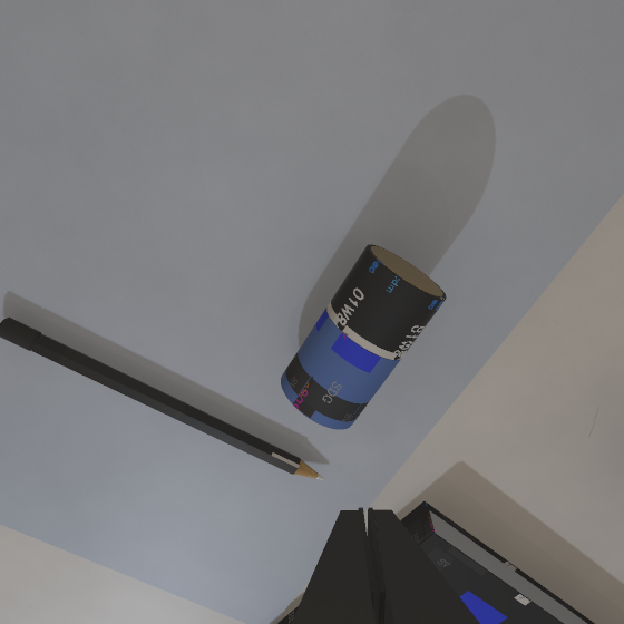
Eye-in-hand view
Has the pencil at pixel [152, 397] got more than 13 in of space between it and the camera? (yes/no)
No
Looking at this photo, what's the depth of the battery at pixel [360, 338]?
Estimated at 17.9 cm.
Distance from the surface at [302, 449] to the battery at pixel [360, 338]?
Estimated: 8.0 cm.
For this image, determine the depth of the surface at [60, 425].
I'd estimate 23.2 cm.
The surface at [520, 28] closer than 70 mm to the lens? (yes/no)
No
